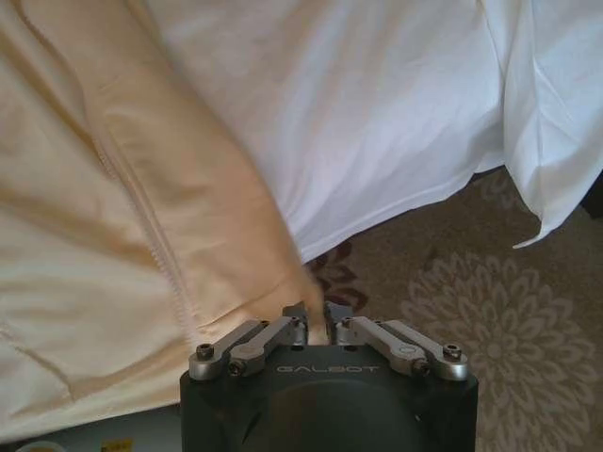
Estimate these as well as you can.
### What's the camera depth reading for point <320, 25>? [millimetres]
295 mm.

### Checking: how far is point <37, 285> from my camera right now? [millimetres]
261 mm.

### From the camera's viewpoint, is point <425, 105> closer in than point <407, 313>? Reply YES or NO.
YES.

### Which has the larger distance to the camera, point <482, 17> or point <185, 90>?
Point <482, 17>.

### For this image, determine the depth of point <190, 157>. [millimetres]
242 mm.

